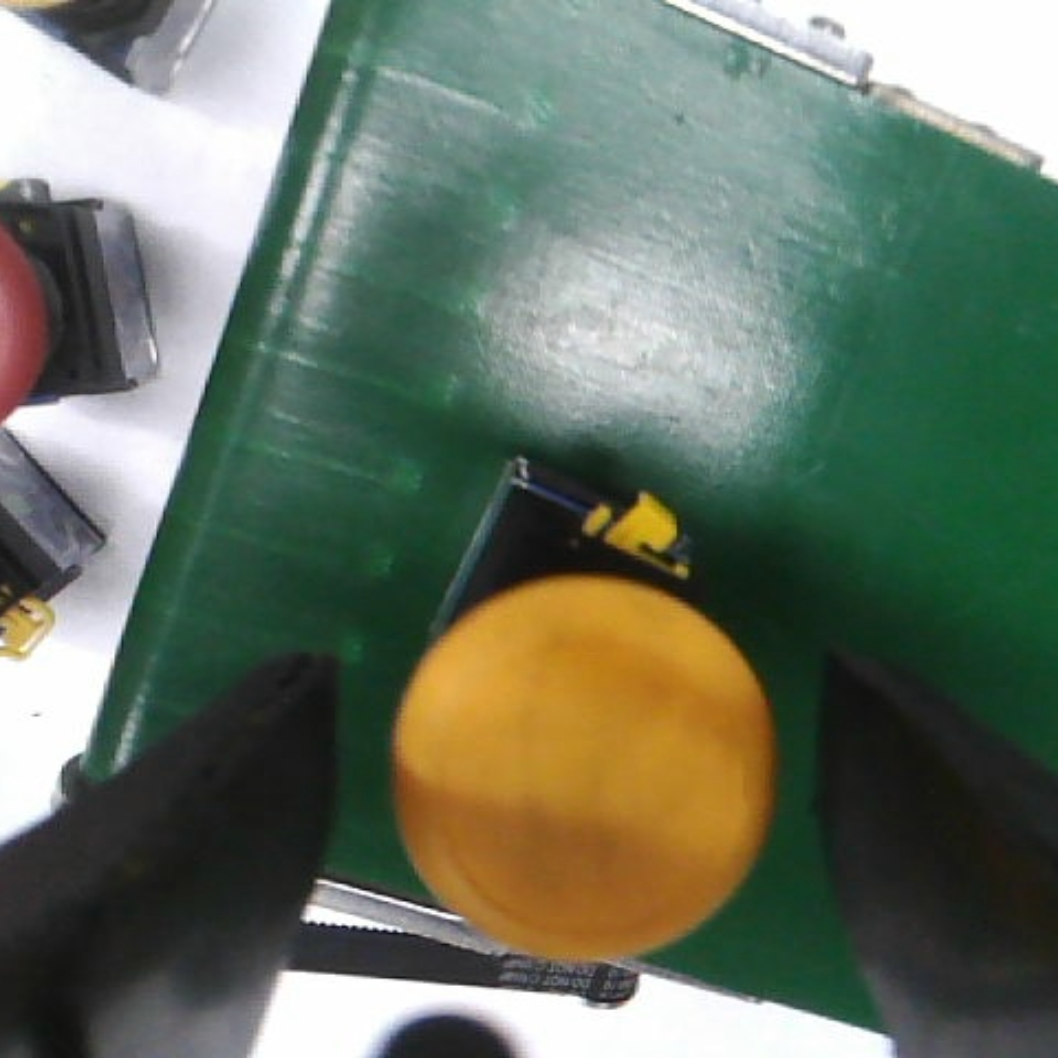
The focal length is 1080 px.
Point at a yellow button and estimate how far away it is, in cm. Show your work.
Location: (589, 759)
Edge pixels: (585, 576), (585, 957)
Span in pixels = 957 - 576 = 381 px
True span ≈ 3.9 cm
Distance = focal length × true span / span in pixels = 1080 × 3.9 / 381 = 11.1 cm
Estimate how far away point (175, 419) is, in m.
0.24
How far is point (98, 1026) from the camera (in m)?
0.07
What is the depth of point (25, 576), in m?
0.20
